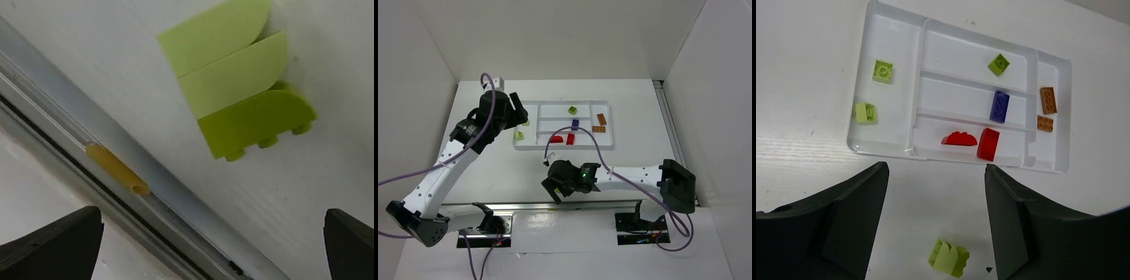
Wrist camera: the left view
1. Measure the larger pale yellow-green brick located at x=237, y=75 for me, longest side. Answer in mm. Answer in a sentence.
Measured end to end, the larger pale yellow-green brick located at x=237, y=75 is approximately 45 mm.
2. How wide does the hand have to open to take the larger pale yellow-green brick located at x=237, y=75 in mm? Answer in a sentence.
The larger pale yellow-green brick located at x=237, y=75 has a width of 19 mm.
3. For this image, determine the depth of the metal rail located at x=198, y=238. Answer in mm. Answer in a sentence.
Seen from the camera, the metal rail located at x=198, y=238 lies at a depth of 223 mm.
